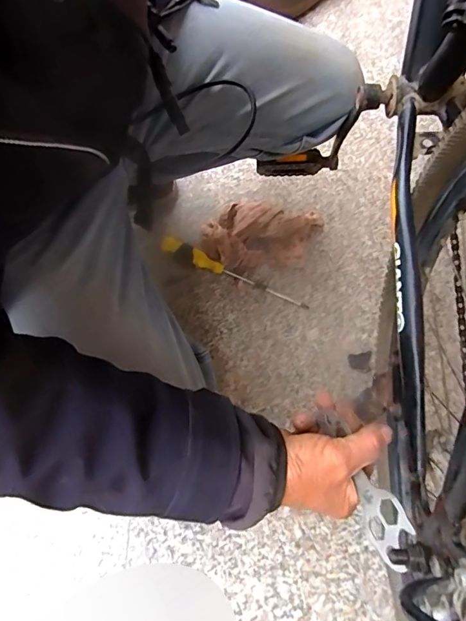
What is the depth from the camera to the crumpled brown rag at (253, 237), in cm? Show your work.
Edge pixels: (201, 230), (320, 230)
Real size parallel to the image plane ~ 19.6 cm
Size in the image = 320 - 201 = 119 px
Focal length ~ 420 px
Depth = focal length * real size / size in the image = 420 * 19.6 / 119 = 69.2 cm
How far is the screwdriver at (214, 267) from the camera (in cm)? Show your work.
Edge pixels: (161, 240), (307, 309)
Real size parallel to the image plane ~ 25.6 cm
Size in the image = sqrt((307 - 161)**2 + (309 - 240)**2) = 161 px
Depth = focal length * real size / size in the image = 420 * 25.6 / 161 = 66.8 cm
